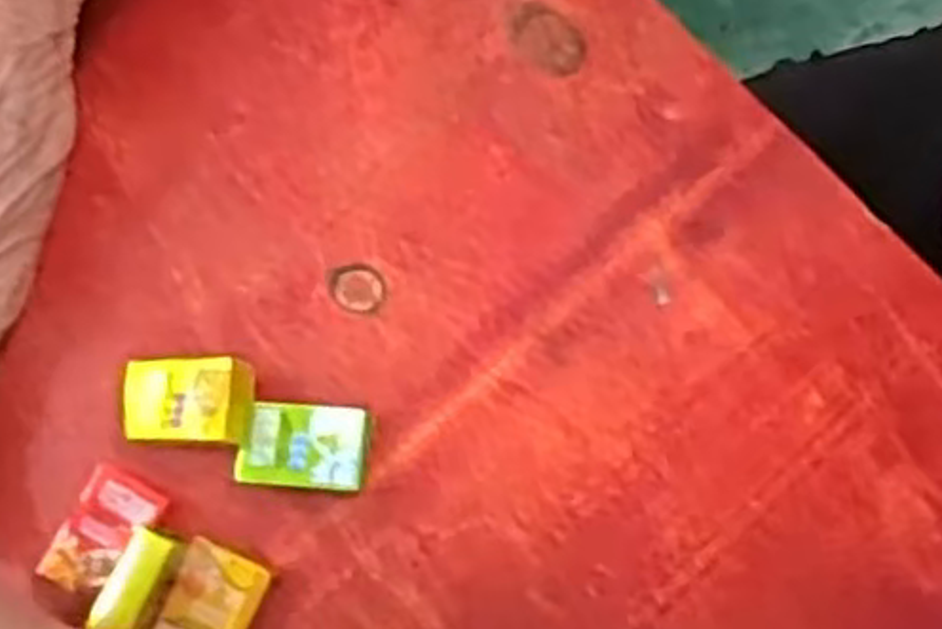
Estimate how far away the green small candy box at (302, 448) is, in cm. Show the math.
Opposite edges: (235, 452), (369, 452)
Physical size: about 2.7 cm
Size in the image = 369 - 235 = 134 px
Focal length: about 1240 px
Distance from the camera = focal length * physical size / size in the image = 1240 * 2.7 / 134 = 25.0 cm
